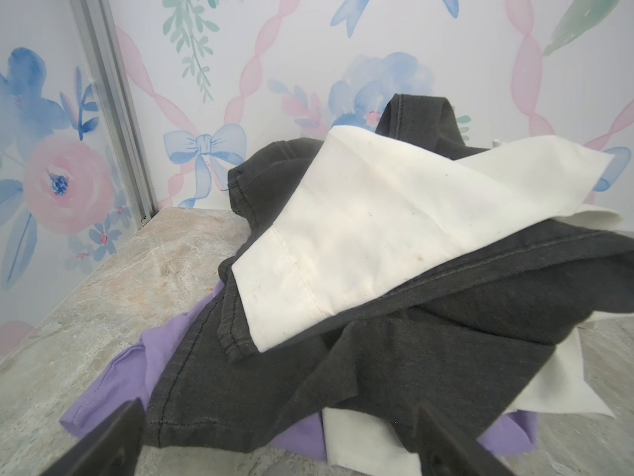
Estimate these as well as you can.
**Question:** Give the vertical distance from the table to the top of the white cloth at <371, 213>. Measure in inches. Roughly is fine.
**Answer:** It reaches 6 in.

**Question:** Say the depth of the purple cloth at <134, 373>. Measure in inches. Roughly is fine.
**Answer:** That's 9 in.

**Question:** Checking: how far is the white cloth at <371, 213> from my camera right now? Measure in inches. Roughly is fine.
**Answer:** It's roughly 8 in from the lens.

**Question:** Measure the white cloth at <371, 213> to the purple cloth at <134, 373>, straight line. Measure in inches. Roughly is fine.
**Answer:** 8 in

